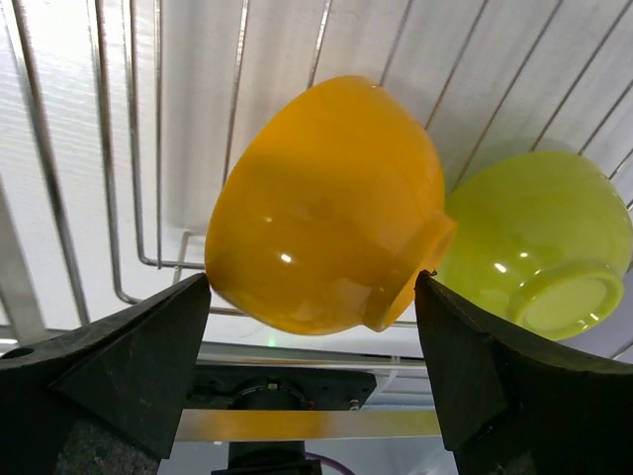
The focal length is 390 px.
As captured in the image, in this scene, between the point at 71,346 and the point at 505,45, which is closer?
the point at 71,346

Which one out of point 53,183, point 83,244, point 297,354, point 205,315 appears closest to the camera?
point 205,315

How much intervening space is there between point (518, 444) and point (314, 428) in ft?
0.450

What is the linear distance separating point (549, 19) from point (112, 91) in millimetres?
206

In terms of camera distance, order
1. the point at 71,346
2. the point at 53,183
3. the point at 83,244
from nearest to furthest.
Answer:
the point at 71,346 < the point at 53,183 < the point at 83,244

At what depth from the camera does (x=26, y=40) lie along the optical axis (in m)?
0.160

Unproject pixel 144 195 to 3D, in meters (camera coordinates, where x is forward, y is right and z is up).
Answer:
(0.215, -0.099, 0.022)

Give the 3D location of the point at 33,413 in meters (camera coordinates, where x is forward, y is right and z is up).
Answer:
(0.062, -0.047, -0.029)

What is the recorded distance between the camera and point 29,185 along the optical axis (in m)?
0.202

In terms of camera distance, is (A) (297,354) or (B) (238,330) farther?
(A) (297,354)

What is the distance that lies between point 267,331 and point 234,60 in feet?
0.668

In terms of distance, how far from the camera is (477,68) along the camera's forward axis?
0.191 meters

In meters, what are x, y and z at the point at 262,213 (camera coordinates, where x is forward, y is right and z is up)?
(0.120, -0.019, 0.007)

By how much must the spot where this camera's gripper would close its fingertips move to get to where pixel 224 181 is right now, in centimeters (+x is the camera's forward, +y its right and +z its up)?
(6.5, -5.0, 4.8)

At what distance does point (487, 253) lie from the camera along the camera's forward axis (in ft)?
0.611

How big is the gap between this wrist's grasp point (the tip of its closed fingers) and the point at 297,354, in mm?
206

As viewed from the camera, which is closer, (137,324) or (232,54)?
(137,324)

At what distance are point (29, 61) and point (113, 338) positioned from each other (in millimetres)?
149

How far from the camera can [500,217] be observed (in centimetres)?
18.4

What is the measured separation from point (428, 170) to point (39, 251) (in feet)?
0.753

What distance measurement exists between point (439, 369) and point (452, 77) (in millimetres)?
144

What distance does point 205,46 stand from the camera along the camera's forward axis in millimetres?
170

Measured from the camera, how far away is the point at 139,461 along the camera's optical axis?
0.097 metres

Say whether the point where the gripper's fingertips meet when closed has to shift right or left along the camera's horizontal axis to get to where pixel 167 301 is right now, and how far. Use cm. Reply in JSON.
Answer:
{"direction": "left", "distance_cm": 4.1}

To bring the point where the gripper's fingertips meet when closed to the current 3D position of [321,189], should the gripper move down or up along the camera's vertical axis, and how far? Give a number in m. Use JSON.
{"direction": "up", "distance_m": 0.033}

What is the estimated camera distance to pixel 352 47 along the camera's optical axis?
0.584 feet

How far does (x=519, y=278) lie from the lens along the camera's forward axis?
0.181 m
